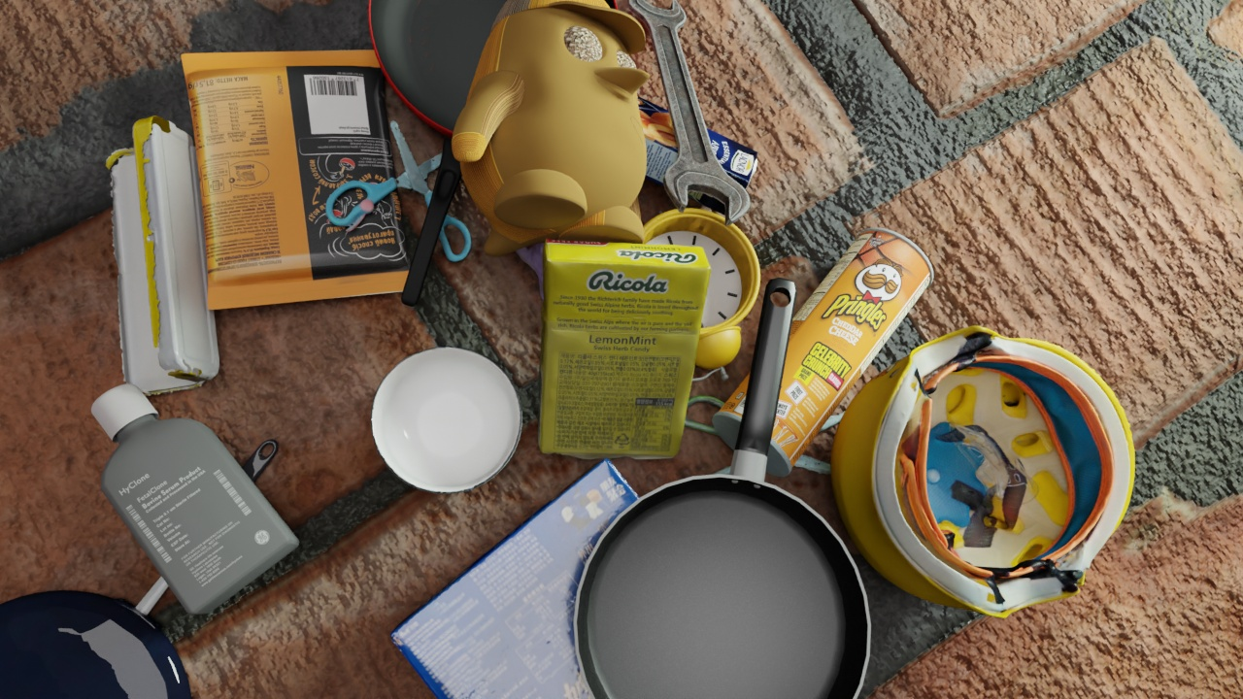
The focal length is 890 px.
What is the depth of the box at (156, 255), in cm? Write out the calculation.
Opposite edges: (152, 116), (173, 391)
Actual size across the view ≈ 21.4 cm
Size in the image = √((173 - 152)² + (391 - 116)²) = 276 px
Depth = focal length · actual size / size in the image = 890 · 21.4 / 276 = 69.0 cm
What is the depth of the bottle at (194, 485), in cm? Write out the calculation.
Opposite edges: (103, 393), (247, 585)
Actual size across the view ≈ 17.9 cm
Size in the image = √((247 - 103)² + (585 - 393)²) = 240 px
Depth = focal length · actual size / size in the image = 890 · 17.9 / 240 = 66.4 cm
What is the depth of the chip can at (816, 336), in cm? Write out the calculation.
Opposite edges: (895, 231), (733, 446)
Actual size across the view ≈ 22.3 cm
Size in the image = √((895 - 733)² + (446 - 231)²) = 269 px
Depth = focal length · actual size / size in the image = 890 · 22.3 / 269 = 73.8 cm
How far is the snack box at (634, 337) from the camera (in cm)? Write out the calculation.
Opposite edges: (625, 243), (625, 457)
Actual size across the view ≈ 16.7 cm
Size in the image = 457 - 243 = 214 px
Depth = focal length · actual size / size in the image = 890 · 16.7 / 214 = 69.5 cm
